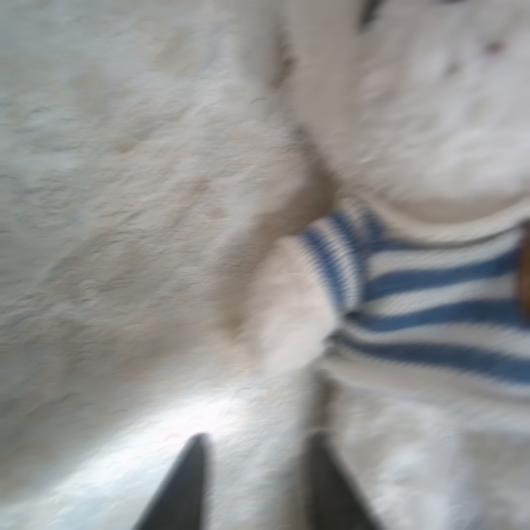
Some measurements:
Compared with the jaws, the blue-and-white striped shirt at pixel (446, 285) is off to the right.
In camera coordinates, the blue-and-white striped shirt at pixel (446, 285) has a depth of 11.1cm.
